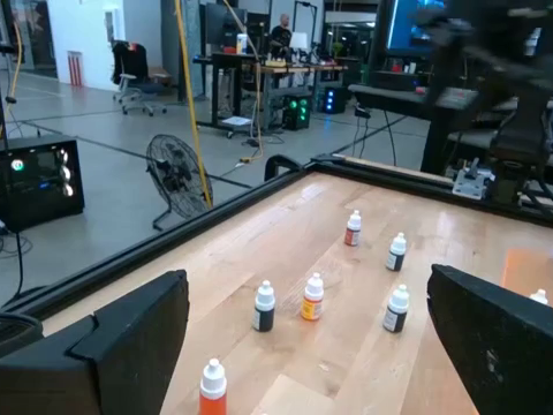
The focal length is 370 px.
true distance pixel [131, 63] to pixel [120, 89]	0.36 m.
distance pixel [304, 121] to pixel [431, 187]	3.52 m.
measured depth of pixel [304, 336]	0.35 m.
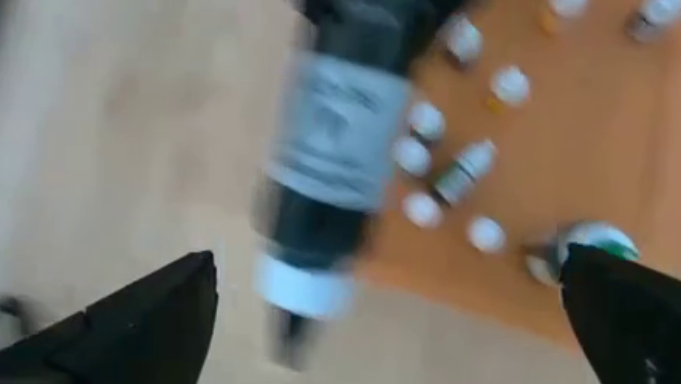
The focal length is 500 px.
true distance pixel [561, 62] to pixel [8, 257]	0.41 m.
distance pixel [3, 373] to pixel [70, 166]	0.35 m.
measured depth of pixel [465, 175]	0.31 m.
